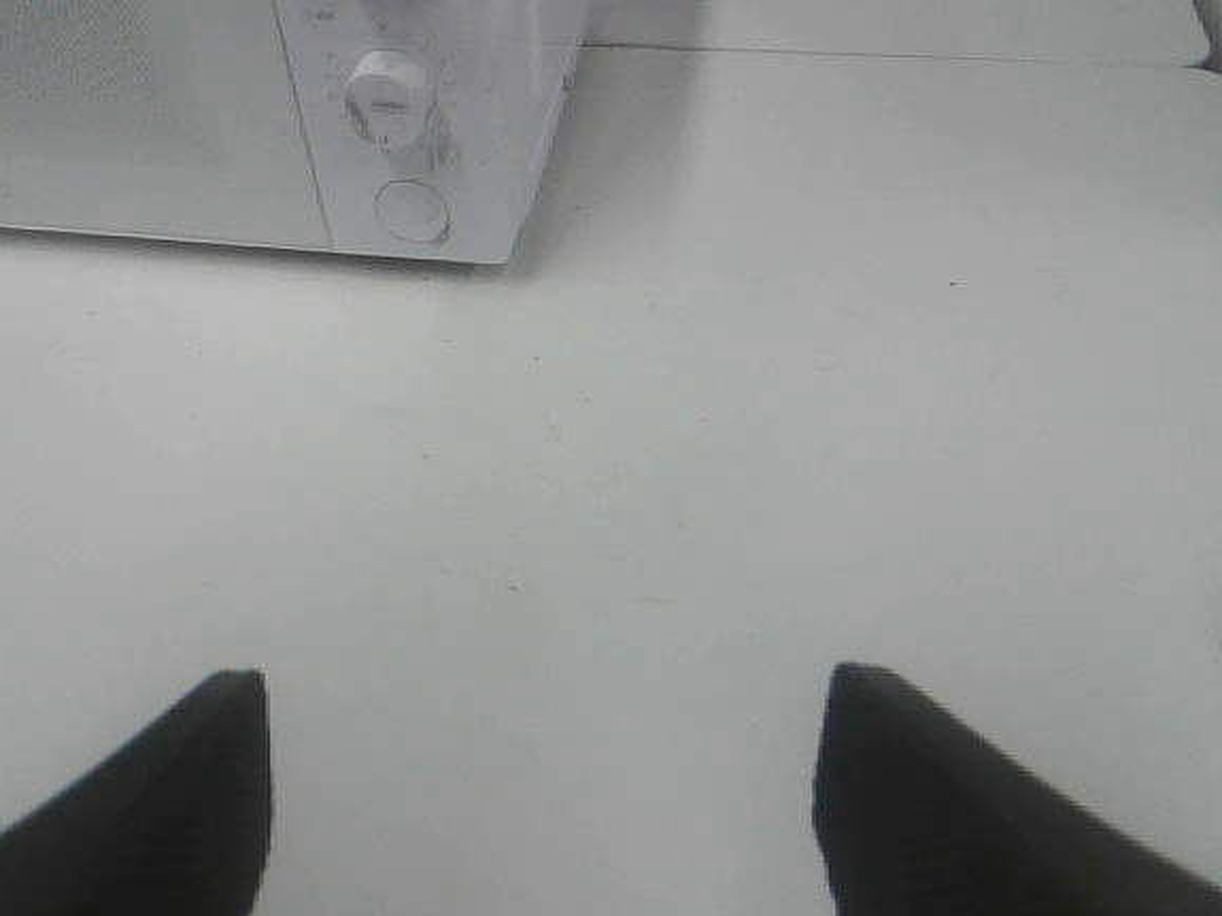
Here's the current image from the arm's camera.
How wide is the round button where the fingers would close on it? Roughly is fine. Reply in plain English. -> Best guess: 36 millimeters.
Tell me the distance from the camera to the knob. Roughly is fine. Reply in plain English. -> 451 millimeters, roughly.
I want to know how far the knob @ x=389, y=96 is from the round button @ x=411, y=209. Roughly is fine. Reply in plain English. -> About 70 millimeters.
